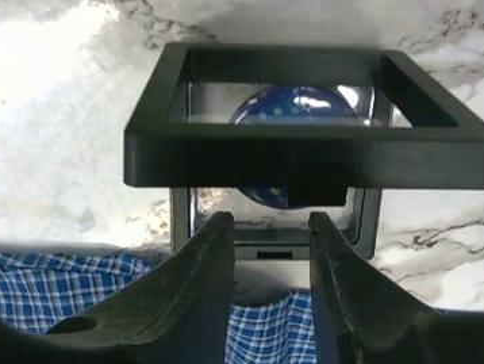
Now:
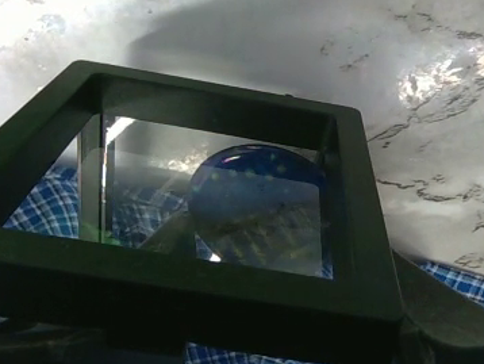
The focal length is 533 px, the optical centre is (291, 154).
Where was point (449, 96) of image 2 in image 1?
hidden
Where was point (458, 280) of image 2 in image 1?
hidden
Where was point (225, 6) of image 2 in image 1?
[68, 89]
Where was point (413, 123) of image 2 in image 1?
hidden
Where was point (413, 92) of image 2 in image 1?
hidden
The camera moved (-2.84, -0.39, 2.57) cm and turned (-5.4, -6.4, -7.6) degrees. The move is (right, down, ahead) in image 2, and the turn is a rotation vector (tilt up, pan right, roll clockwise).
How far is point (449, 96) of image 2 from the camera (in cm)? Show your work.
Match in image 1: hidden, so can't triangulate
Estimated depth ≈ 14.9 cm
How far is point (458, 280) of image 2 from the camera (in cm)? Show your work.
Match in image 1: hidden, so can't triangulate
Estimated depth ≈ 17.7 cm
